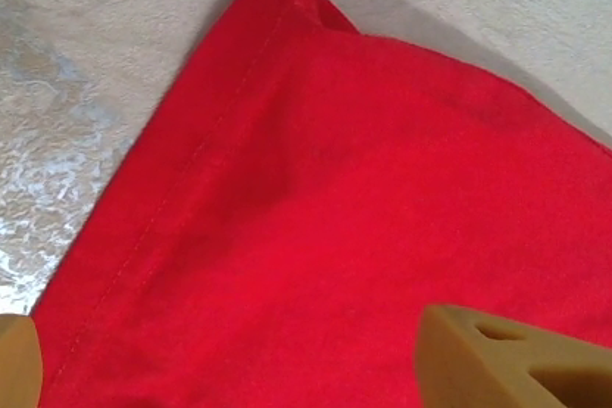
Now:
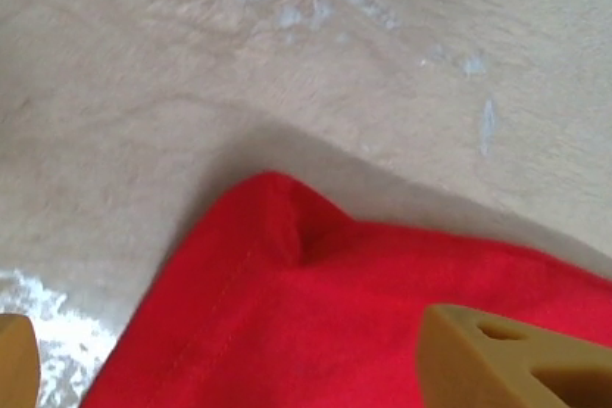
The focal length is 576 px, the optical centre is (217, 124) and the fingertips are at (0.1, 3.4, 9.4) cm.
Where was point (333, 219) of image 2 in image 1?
[344, 23]
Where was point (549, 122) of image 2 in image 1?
out of view
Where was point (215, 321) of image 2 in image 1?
[234, 114]
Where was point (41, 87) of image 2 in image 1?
out of view
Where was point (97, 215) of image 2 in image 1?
out of view
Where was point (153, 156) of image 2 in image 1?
out of view
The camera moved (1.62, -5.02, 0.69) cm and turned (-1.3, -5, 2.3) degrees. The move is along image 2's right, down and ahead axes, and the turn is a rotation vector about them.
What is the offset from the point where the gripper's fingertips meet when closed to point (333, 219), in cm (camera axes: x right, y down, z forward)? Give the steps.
In image 1: (344, 23)
Lens distortion: small
With the camera's turn undone = (344, 23) rotated by (1.3, 5, -2.3) degrees = (394, 1)
Parallax in y = 1 - 219 = -218 px
Pixels from centre = 1 - 124 = -123 px
Depth = (focal length × move down - pixels from centre × move ahead) / parallax = (576 × (-5.02) - (-123) × 0.69) / (-218) = (-2891.52 - (-84.87)) / (-218) = -2806.65 / (-218) = 12.9 cm
Right of the camera = (x - centre x) × depth / focal length = (333 - 217) × 12.9 / 576 = 2.6 cm
Down from the camera = (y - centre y) × depth / focal length = (219 - 124) × 12.9 / 576 = 2.1 cm
From the fingertips = (right, down, depth) - fingertips = (2.6, 2.1, 12.9) - (0.1, 3.4, 9.4) = (2.5, -1.3, 3.5) cm
Between the fingers? no
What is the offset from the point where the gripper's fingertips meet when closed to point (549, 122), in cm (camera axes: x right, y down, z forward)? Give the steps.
In image 1: out of view, so can't triangulate
Estimated depth ≈ 14.0 cm
Right of the camera = (x - centre x) × depth / focal length = (549 - 217) × 14.0 / 576 = 8.1 cm
Down from the camera = (y - centre y) × depth / focal length = (122 - 124) × 14.0 / 576 = 0.0 cm
From the fingertips = (right, down, depth) - fingertips = (8.1, 0.0, 14.0) - (0.1, 3.4, 9.4) = (8.0, -3.4, 4.6) cm
Between the fingers? no
